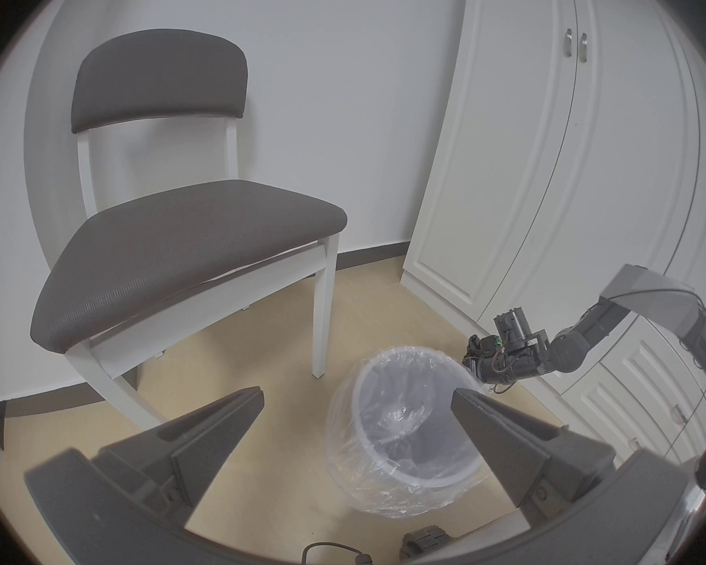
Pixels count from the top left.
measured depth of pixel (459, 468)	19.9 cm.
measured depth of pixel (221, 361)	50.8 cm.
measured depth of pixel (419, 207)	111.1 cm.
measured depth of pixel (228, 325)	62.2 cm.
